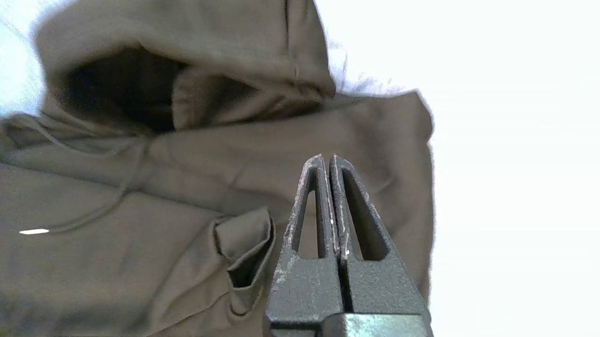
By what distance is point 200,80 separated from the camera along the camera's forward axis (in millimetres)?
307

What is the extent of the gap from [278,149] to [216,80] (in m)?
0.10

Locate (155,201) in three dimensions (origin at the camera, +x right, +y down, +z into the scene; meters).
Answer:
(-0.152, 0.033, 0.308)

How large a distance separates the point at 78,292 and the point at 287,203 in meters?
0.23

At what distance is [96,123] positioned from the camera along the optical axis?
0.932 ft

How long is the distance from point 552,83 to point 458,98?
0.323 ft

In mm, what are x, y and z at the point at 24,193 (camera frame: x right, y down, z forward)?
(-297, 25, 314)

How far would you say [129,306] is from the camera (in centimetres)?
29.5

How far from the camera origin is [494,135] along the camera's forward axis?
309 millimetres

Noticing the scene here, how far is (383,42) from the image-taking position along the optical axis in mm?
331

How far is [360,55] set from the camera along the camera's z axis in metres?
0.33

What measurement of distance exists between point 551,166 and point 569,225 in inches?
2.36

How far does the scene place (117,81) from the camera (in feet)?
0.95

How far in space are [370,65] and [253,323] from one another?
296 millimetres

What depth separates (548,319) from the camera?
11.03 inches

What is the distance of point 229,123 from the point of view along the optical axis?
33.4 centimetres

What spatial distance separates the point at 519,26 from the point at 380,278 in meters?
0.38

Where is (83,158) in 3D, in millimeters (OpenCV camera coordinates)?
(-241, -13, 324)
